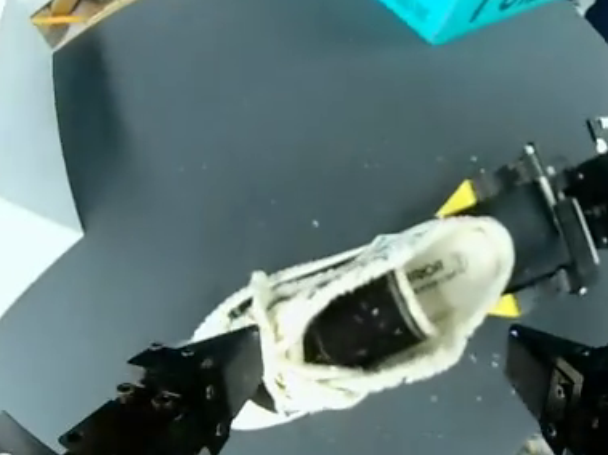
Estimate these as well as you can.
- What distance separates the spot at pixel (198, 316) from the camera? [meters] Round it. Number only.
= 0.26
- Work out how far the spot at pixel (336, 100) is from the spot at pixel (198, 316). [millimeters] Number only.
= 226
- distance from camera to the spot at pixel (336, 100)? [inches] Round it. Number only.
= 12
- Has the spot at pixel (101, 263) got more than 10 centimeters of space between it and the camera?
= Yes
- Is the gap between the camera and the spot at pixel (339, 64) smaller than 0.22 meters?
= No
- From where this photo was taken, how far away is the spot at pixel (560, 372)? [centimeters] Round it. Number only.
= 6
